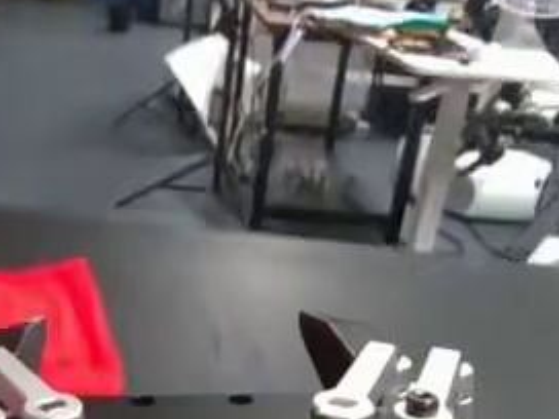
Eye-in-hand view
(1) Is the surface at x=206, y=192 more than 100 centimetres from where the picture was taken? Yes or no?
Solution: Yes.
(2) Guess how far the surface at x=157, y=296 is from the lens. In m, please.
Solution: About 0.51 metres.
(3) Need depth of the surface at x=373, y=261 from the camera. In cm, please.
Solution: Maybe 61 centimetres.
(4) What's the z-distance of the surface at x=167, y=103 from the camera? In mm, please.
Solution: The camera is 3895 millimetres from the surface at x=167, y=103.
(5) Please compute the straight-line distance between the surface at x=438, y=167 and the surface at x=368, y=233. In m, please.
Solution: Somewhere around 0.92 metres.
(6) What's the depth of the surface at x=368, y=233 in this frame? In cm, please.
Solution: Around 261 centimetres.
